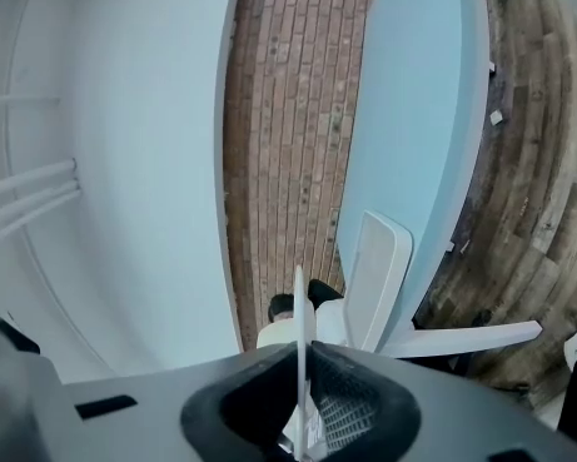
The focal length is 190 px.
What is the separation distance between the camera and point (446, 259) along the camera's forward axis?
3.144 ft

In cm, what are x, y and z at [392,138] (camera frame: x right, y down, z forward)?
(23.5, -22.1, 37.9)

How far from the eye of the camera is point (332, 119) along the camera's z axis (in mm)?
868

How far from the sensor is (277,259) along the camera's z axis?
1233 mm

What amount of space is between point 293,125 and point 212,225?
27.65 inches

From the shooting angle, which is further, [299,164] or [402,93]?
[299,164]

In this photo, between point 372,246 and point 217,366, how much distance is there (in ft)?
1.26

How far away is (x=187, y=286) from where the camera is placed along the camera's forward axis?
128.2 centimetres

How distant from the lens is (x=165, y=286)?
1.32 meters

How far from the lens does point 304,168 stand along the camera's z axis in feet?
3.24

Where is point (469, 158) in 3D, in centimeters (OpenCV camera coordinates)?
(23.7, -10.5, 17.9)

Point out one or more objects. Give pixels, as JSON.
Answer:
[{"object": "plate", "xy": [299, 327]}]

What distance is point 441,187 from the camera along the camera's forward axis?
0.665 ft

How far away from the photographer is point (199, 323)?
1444mm

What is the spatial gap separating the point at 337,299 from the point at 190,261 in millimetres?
960

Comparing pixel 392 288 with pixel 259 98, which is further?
pixel 259 98

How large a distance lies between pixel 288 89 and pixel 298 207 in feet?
2.06

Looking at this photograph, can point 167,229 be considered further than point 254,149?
Yes
